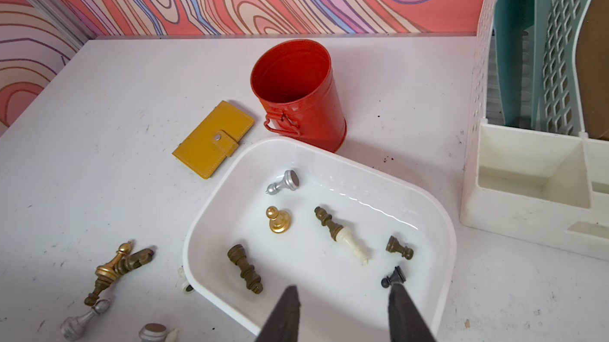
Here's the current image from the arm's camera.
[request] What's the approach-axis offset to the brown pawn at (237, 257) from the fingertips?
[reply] about 0.172 m
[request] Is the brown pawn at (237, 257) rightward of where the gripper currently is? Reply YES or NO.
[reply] NO
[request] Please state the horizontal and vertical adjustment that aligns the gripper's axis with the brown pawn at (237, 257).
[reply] 0.124 m left; 0.176 m down
